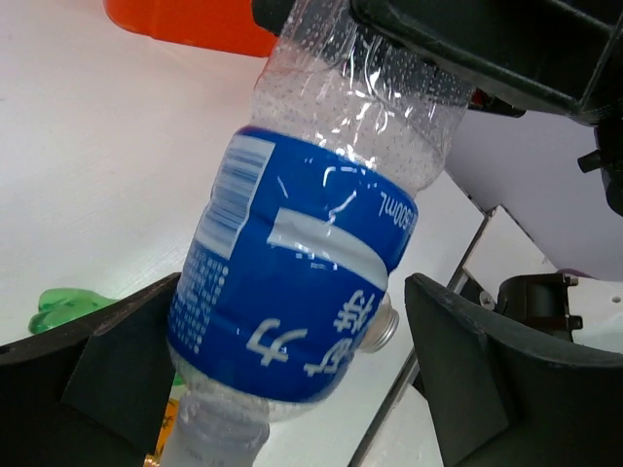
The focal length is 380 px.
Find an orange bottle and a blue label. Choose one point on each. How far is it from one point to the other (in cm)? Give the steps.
Orange bottle: pixel (219, 24), depth ~ 44.5 cm
Blue label: pixel (304, 233), depth ~ 9.7 cm
Gap across the image ~ 27.4 cm
Depth gap = 44.5 - 9.7 = 34.8 cm
Distance = sqrt(gap across the image**2 + depth gap**2) = sqrt(27.4**2 + 34.8**2) = 44.3 cm
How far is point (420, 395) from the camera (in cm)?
41.9
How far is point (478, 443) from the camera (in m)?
0.087
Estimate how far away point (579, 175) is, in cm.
56.6
